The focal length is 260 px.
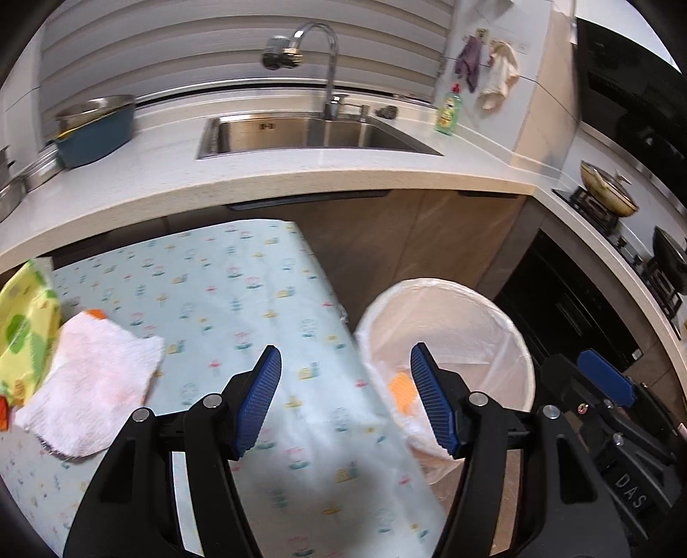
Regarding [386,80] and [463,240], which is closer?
[463,240]

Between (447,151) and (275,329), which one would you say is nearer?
(275,329)

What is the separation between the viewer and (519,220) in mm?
783

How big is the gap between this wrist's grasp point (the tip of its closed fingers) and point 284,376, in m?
0.12

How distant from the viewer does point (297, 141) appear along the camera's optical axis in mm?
783

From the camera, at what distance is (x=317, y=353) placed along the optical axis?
0.24m

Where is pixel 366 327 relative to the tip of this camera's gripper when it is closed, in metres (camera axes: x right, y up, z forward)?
(0.024, -0.019, 0.157)

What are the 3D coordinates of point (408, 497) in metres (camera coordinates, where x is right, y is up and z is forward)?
(0.052, -0.175, 0.153)

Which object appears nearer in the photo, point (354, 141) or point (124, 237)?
point (124, 237)

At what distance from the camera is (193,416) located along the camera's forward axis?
0.06 m

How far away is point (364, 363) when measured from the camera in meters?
0.25

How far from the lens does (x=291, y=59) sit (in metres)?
0.44

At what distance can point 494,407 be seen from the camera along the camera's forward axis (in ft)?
0.22

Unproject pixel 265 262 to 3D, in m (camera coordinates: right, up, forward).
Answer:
(-0.098, 0.020, 0.320)

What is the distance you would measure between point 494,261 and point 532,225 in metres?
0.23

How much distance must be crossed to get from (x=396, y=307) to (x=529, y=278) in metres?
0.75

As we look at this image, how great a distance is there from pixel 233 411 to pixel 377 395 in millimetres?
177

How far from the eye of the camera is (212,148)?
456 millimetres

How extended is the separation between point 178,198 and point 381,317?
0.33 meters

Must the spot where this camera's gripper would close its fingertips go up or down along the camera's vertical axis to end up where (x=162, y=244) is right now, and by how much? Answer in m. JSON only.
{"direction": "up", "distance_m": 0.085}

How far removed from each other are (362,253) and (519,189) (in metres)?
0.54

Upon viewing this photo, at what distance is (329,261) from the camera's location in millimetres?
567

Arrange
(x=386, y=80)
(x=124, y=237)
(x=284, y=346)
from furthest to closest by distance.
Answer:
(x=386, y=80) → (x=124, y=237) → (x=284, y=346)

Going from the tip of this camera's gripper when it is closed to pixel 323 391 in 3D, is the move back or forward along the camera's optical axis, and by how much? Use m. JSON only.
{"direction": "forward", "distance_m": 0.085}

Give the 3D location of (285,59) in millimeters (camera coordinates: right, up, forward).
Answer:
(-136, 510, 445)

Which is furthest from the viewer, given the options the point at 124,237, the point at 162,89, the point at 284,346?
the point at 162,89
